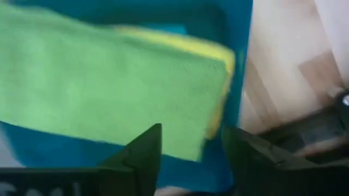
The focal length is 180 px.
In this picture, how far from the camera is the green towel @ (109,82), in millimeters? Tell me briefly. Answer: The green towel @ (109,82) lies at roughly 167 millimeters from the camera.
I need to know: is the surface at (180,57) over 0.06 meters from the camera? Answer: Yep
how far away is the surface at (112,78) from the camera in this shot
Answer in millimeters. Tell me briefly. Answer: The depth of the surface at (112,78) is 165 millimeters.
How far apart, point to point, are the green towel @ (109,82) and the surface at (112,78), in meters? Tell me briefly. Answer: A string stretched from the green towel @ (109,82) to the surface at (112,78) would measure 0.005 meters.
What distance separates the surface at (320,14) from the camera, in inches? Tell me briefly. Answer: The surface at (320,14) appears at a camera distance of 6.3 inches.
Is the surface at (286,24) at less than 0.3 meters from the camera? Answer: Yep
